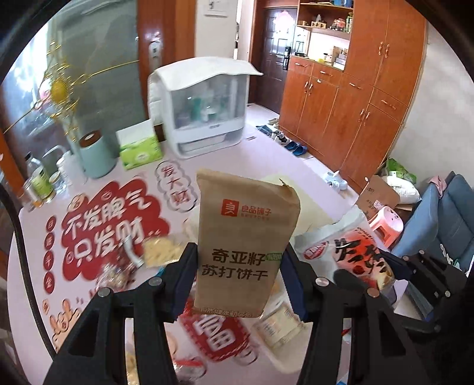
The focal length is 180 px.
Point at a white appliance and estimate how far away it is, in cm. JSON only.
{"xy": [198, 98], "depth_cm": 43.9}
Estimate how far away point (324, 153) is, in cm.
178.2
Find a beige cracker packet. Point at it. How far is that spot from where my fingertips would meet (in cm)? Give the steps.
Where the fingertips would meet: at (235, 248), depth: about 13.1 cm
Beige cracker packet: at (247, 218), depth: about 9.9 cm
Forward = object depth - fingertip depth = 9.9 - 13.1 = -3.2 cm
Right of the fingertips: about 0.7 cm
Down from the fingertips: about -2.5 cm
Straight-line distance = sqrt(forward^2 + right^2 + down^2) = sqrt((-3.2)^2 + 0.7^2 + (-2.5)^2) = 4.1 cm
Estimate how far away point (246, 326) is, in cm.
26.0
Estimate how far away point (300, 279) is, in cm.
7.9
